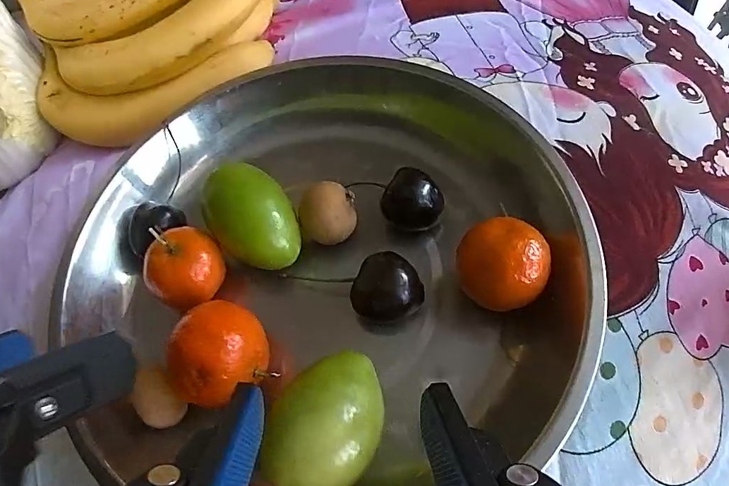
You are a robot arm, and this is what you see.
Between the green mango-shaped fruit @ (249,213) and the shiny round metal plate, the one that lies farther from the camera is the shiny round metal plate.
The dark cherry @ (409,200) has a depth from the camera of 18.0 centimeters.
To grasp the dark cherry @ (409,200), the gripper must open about 2.7 centimeters.
